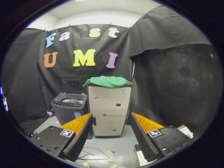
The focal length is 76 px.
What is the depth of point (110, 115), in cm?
70.1
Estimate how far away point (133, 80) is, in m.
1.20
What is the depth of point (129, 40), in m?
1.03
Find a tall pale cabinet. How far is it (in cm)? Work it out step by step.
Position in the image: (111, 111)
Opposite edges: (88, 109), (129, 109)
Apparent span = 129 - 88 = 41 px
Real span ≈ 37.9 cm
Depth = focal length * real span / apparent span = 76 * 37.9 / 41 = 70.3 cm
